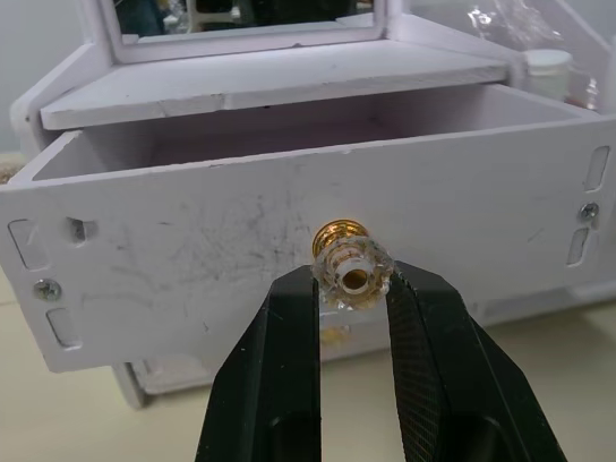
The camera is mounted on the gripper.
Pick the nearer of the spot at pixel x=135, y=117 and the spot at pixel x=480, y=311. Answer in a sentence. In the comparison between the spot at pixel x=135, y=117 and the spot at pixel x=480, y=311, the closer to the camera is the spot at pixel x=135, y=117.
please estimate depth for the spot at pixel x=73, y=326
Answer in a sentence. From where the picture was taken, the spot at pixel x=73, y=326 is about 11.2 centimeters away.
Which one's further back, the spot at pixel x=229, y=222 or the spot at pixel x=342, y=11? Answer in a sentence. Looking at the spot at pixel x=229, y=222 and the spot at pixel x=342, y=11, the one further back is the spot at pixel x=342, y=11.
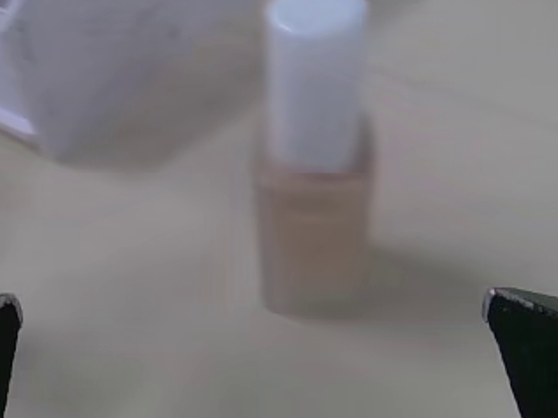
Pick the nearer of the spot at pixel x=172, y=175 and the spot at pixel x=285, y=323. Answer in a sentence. In the comparison between the spot at pixel x=172, y=175 and the spot at pixel x=285, y=323, the closer to the camera is the spot at pixel x=285, y=323.
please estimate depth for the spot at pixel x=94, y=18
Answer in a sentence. From where the picture was taken, the spot at pixel x=94, y=18 is about 26.6 centimeters away.
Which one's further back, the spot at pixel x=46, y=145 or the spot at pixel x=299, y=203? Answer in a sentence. Looking at the spot at pixel x=46, y=145 and the spot at pixel x=299, y=203, the one further back is the spot at pixel x=46, y=145.
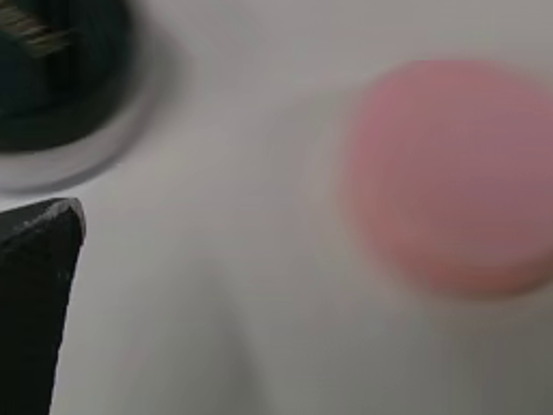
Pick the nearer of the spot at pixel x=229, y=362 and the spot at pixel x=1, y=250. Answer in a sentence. In the comparison between the spot at pixel x=229, y=362 and the spot at pixel x=1, y=250, the closer to the camera is the spot at pixel x=1, y=250.
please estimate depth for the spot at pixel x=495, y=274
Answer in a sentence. From where the picture was taken, the spot at pixel x=495, y=274 is about 16.0 centimeters away.
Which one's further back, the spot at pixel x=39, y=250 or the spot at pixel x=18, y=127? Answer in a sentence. Looking at the spot at pixel x=39, y=250 and the spot at pixel x=18, y=127, the one further back is the spot at pixel x=18, y=127.
